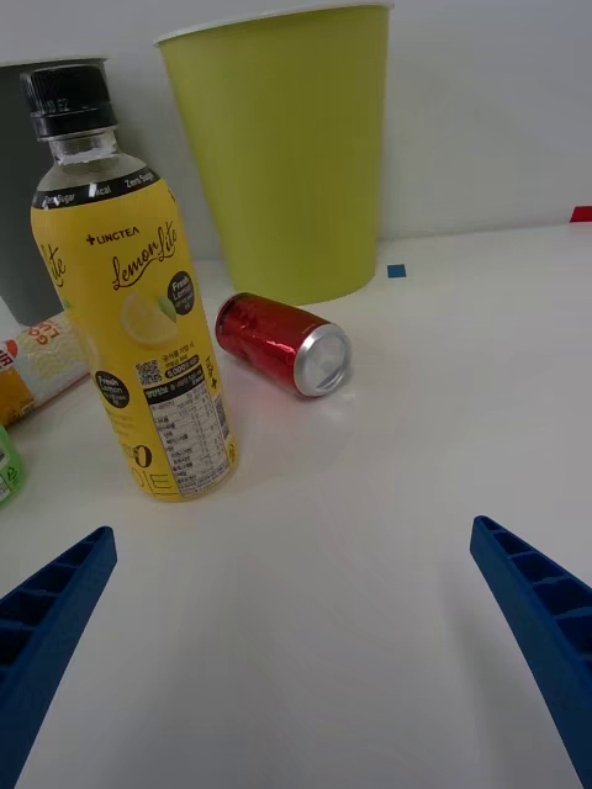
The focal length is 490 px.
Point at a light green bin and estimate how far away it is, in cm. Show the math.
Position in the image: (290, 148)
Edge pixels: (271, 15), (311, 303)
Apparent size = √((311 - 271)² + (303 - 15)²) = 291 px
Physical size ≈ 22.9 cm
Depth = focal length × physical size / apparent size = 490 × 22.9 / 291 = 38.6 cm
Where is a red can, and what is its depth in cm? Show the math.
Position in the image: (283, 343)
Edge pixels: (267, 379), (300, 308)
Apparent size = √((300 - 267)² + (379 - 308)²) = 78 px
Physical size ≈ 5.7 cm
Depth = focal length × physical size / apparent size = 490 × 5.7 / 78 = 35.8 cm
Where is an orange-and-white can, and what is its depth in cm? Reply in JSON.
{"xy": [36, 363], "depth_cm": 35.6}
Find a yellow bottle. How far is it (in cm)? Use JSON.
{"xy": [131, 290], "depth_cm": 20.2}
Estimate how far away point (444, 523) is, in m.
0.24
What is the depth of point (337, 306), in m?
0.47
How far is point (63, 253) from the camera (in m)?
0.19
